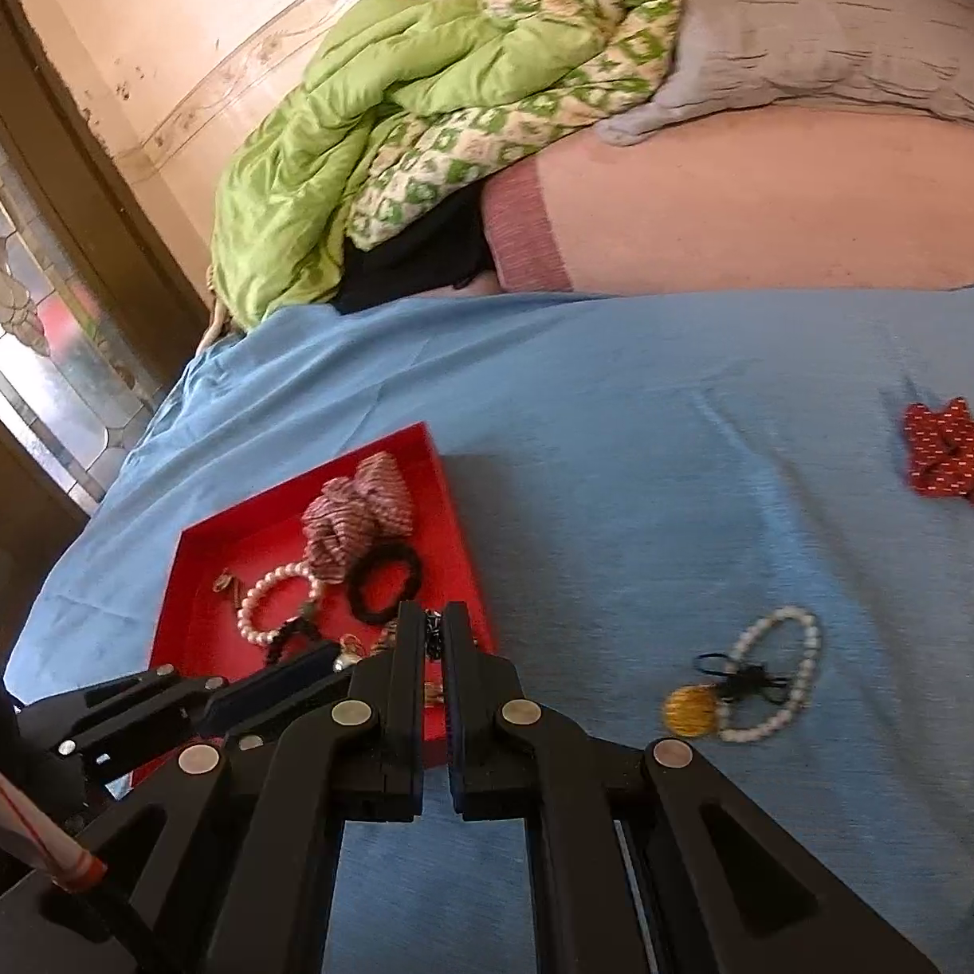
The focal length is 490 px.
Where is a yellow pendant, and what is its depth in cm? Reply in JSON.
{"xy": [693, 705], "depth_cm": 18.0}
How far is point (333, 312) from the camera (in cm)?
64.8
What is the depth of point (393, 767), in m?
0.071
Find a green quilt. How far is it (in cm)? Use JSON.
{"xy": [418, 97], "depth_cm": 46.8}
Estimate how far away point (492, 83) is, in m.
0.400
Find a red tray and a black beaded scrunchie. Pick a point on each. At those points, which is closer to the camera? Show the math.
Red tray: pixel (254, 536), depth ≈ 40.0 cm
Black beaded scrunchie: pixel (382, 555), depth ≈ 31.9 cm
Compare the depths: 31.9 < 40.0
Answer: black beaded scrunchie
